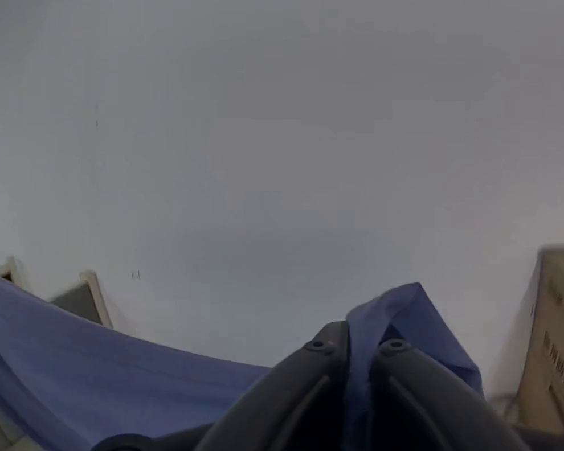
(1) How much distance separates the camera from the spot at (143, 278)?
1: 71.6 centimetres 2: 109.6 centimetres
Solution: 2: 109.6 centimetres
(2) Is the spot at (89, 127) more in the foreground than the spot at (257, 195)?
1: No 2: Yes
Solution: 1: No
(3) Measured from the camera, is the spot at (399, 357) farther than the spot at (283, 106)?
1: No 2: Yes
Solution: 1: No
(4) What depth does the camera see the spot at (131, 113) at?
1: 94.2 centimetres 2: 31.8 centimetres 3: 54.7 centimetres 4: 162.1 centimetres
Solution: 1: 94.2 centimetres
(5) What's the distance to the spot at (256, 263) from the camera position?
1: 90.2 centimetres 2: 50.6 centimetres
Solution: 1: 90.2 centimetres
